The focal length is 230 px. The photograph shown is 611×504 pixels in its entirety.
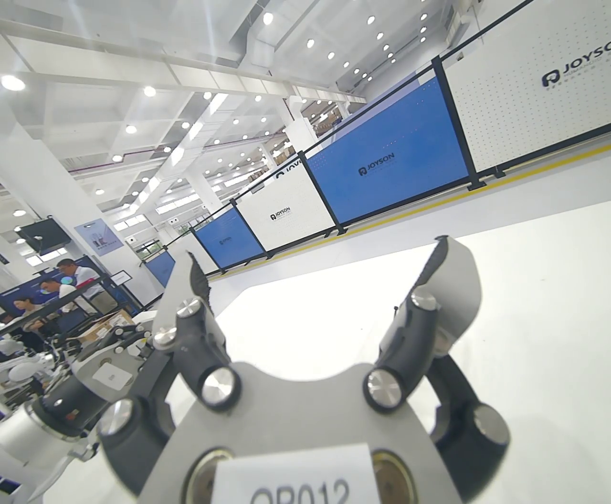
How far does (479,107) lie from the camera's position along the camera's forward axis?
1620 millimetres

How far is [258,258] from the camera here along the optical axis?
3.606 m

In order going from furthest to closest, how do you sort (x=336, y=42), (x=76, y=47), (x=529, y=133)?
(x=336, y=42) > (x=76, y=47) > (x=529, y=133)

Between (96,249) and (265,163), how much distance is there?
5.066m

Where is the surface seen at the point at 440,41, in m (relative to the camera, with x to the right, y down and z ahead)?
(3.842, -5.832, 6.277)

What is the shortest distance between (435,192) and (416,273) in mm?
2067

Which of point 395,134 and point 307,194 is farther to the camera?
point 307,194

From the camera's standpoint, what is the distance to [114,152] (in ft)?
20.454

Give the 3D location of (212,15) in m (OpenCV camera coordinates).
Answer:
(-2.236, -5.169, 4.887)

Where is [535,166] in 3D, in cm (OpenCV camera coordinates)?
(172.4, -56.4, 163.7)

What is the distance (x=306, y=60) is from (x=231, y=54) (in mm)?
2173

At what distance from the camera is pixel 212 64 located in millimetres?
6140

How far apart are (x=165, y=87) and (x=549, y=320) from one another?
7.428 meters

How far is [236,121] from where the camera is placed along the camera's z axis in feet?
24.063

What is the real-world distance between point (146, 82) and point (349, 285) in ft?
22.968

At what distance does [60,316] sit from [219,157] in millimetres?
5876

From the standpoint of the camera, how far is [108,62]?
14.728 feet

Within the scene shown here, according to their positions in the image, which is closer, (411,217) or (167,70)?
(411,217)

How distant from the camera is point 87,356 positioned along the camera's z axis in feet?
0.880

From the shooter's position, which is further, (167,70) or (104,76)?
(167,70)

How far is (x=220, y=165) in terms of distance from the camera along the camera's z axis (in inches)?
286.10

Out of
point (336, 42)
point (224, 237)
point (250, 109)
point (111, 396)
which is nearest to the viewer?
point (111, 396)

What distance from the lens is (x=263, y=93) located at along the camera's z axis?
7112mm
